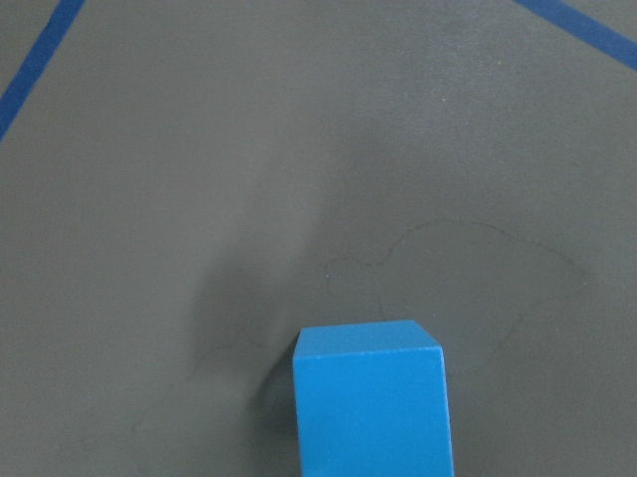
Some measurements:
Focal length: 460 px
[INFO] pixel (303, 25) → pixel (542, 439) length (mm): 212
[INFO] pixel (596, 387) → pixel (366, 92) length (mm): 164
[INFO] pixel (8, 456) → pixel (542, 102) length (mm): 288
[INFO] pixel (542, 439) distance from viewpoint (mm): 200
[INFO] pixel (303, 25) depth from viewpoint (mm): 206
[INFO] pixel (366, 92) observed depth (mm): 205
